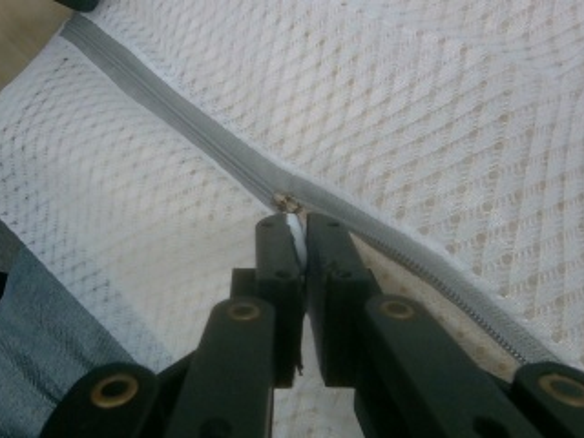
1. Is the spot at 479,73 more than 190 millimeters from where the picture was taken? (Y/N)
N
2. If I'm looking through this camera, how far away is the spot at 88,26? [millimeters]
Estimated at 188 millimeters.
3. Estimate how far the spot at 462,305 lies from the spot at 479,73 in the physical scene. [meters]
Just about 0.082 meters.
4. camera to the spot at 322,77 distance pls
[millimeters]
Approximately 157 millimeters.
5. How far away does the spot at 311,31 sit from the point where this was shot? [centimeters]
16.0 centimeters.
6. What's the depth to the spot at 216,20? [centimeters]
Looks like 17.2 centimeters.
